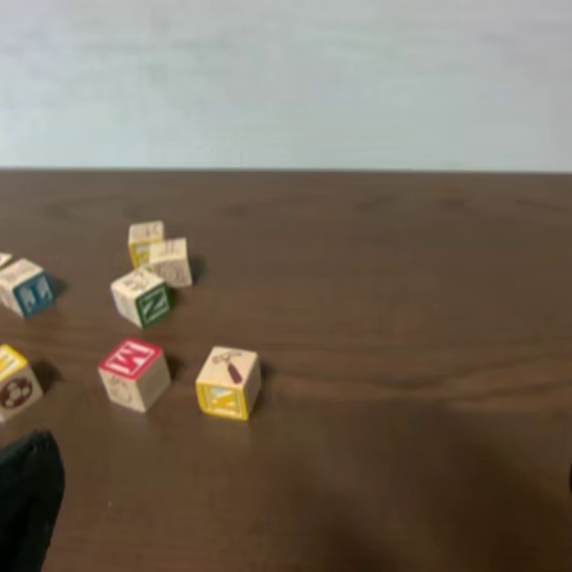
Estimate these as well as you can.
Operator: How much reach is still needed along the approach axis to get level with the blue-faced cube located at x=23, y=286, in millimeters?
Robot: Around 280 millimeters.
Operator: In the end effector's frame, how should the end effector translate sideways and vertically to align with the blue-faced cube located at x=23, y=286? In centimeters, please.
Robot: Left: 21.8 centimeters / down: 9.3 centimeters.
